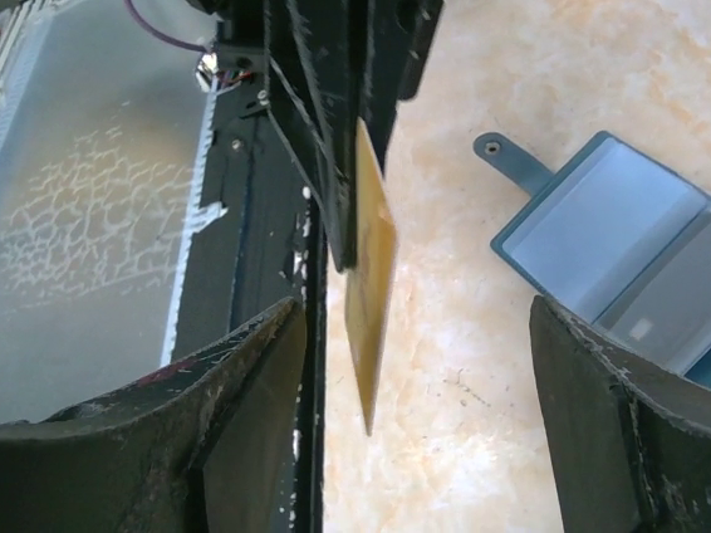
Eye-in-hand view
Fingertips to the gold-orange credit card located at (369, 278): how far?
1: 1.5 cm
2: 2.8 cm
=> 1
